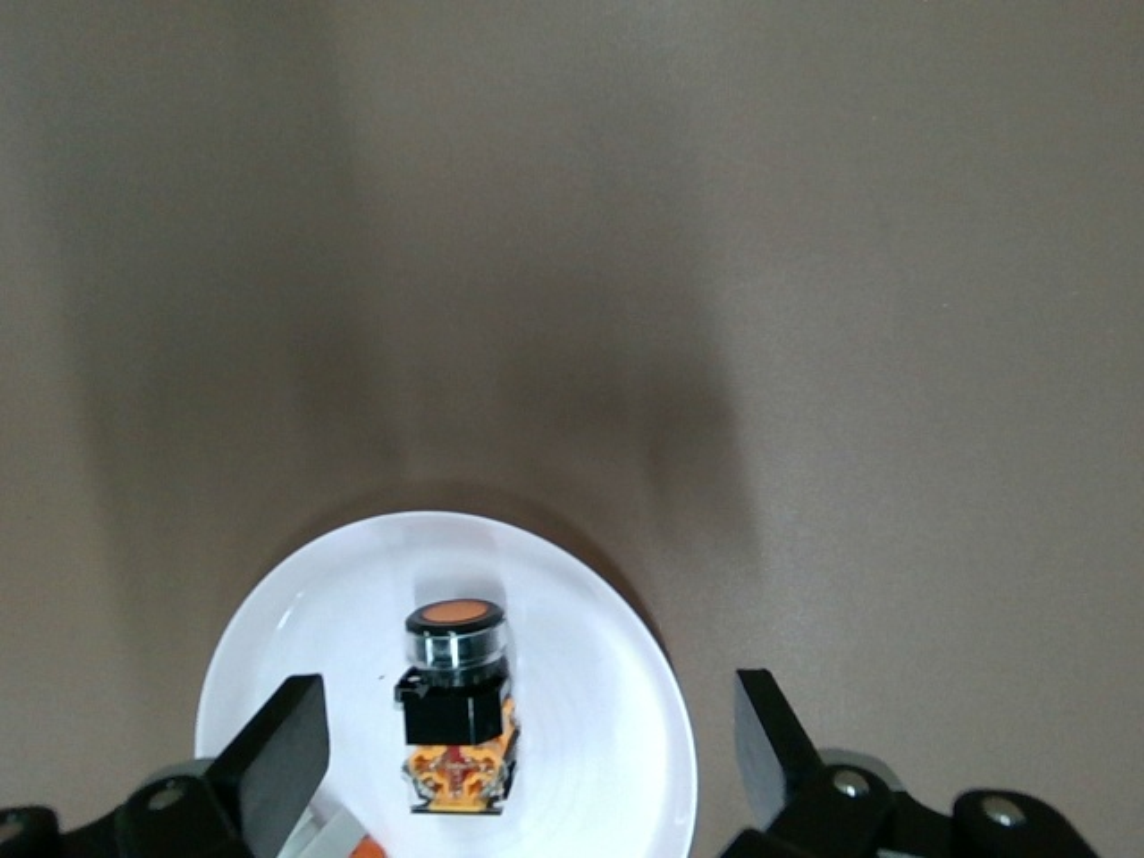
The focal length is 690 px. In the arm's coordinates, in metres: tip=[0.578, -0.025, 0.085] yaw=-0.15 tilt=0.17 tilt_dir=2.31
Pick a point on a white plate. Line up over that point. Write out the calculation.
White plate: pixel (605, 773)
Where the gripper would land: (576, 595)
Error right in the image ≈ 0.009 m
Error up in the image ≈ -0.066 m
Image right, in the arm's axes = (cos(yaw), sin(yaw)) = (cos(-0.15), sin(-0.15)) = (0.989, -0.149)
Image up, in the arm's axes = (-sin(yaw), cos(yaw)) = (0.149, 0.989)
Move = error right · image right + error up · image up = 0.009 · (0.989, -0.149) + (-0.066) · (0.149, 0.989) = (-0.001, -0.067) m
New position = tip + move = (0.578, -0.025) + (-0.001, -0.067) = (0.577, -0.092) m
Length of the move = √((-0.001)² + (-0.067)²) = 0.067 m
Lined up before the move (within 0.02 m)? 0.067 ≥ 0.02, so no
